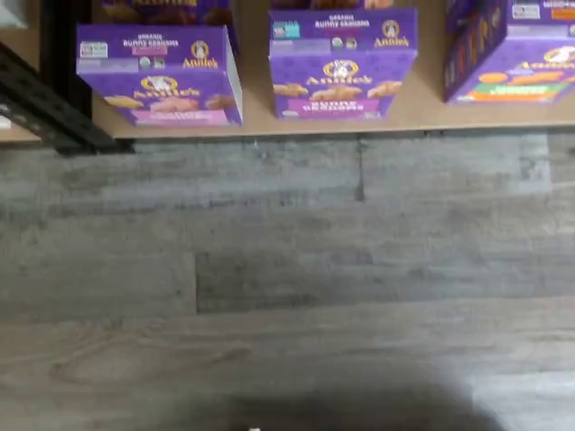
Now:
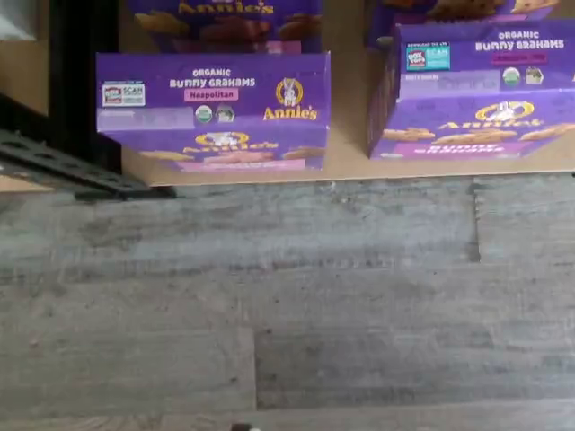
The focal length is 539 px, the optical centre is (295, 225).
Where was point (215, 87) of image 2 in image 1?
[152, 46]
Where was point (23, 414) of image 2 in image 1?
[11, 320]
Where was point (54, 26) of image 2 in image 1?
[45, 17]
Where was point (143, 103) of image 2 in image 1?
[106, 56]
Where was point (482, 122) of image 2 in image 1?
[331, 78]
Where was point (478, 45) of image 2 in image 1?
[317, 23]
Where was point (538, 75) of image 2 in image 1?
[353, 43]
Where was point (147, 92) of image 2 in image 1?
[109, 49]
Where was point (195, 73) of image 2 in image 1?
[139, 36]
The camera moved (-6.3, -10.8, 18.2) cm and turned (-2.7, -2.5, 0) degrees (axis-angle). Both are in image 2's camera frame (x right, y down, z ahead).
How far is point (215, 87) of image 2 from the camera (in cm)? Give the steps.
In image 1: (152, 46)
Lens distortion: small
Without the rotation = (152, 46) rotated by (2.7, 2.5, 0) degrees = (175, 19)
Parallax in y = 19 - 87 = -68 px
Pixels from centre = 19 - 225 = -206 px
Depth = (focal length * move down - pixels from centre * move ahead) / parallax = (539 * (-10.8) - (-206) * 18.2) / (-68) = (-5821.2 - (-3749.2)) / (-68) = -2072 / (-68) = 30.5 cm
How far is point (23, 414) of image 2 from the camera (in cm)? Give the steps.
In image 1: (11, 320)
Lens distortion: small
Without the rotation = (11, 320) rotated by (2.7, 2.5, 0) degrees = (42, 292)
Parallax in y = 292 - 414 = -122 px
Pixels from centre = 292 - 225 = 67 px
Depth = (focal length * move down - pixels from centre * move ahead) / parallax = (539 * (-10.8) - 67 * 18.2) / (-122) = (-5821.2 - 1219.4) / (-122) = -7040.6 / (-122) = 57.7 cm
